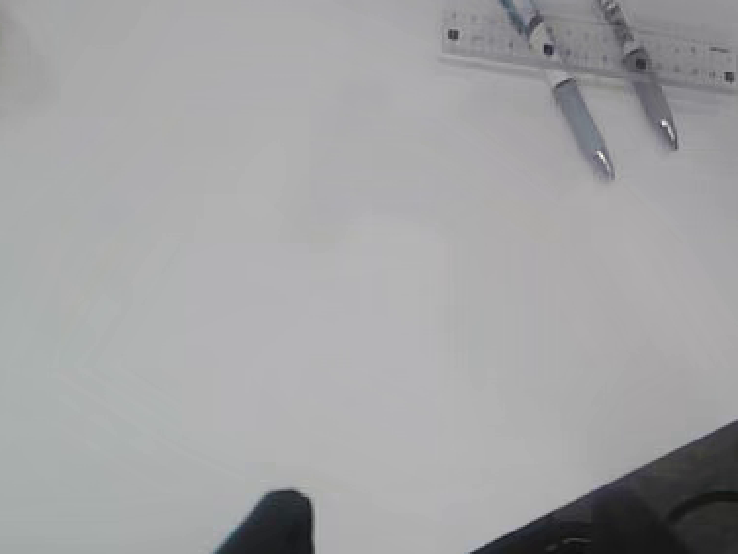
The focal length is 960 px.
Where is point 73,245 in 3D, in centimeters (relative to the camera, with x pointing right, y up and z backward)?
(-12.8, 1.3, -43.2)

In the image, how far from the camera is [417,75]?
1.578 ft

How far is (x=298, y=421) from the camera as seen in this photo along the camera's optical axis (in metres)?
0.425

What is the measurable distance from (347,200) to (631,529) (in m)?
0.363

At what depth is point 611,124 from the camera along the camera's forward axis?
1.611 feet

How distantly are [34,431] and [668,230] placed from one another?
31.1 centimetres

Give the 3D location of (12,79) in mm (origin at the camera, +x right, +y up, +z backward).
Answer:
(-159, 88, -449)

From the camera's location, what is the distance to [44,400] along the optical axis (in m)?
0.412

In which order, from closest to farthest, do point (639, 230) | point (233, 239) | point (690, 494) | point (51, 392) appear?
point (51, 392) → point (233, 239) → point (639, 230) → point (690, 494)

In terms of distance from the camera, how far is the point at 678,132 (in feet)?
1.628

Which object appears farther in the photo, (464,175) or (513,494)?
(464,175)

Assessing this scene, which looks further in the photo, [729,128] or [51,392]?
[729,128]

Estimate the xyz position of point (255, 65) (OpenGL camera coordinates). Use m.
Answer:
(-0.054, 0.101, -0.469)

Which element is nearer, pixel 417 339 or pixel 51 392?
pixel 51 392

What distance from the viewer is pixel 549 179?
1.564ft

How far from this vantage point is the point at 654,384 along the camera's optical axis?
0.456m

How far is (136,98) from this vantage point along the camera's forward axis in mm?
455

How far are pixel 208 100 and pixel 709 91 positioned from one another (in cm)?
26.0

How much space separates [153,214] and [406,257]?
11.6cm

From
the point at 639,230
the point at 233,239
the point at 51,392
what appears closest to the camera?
the point at 51,392

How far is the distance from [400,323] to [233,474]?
0.329ft

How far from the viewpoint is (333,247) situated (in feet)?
1.476

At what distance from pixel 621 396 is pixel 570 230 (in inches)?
3.36
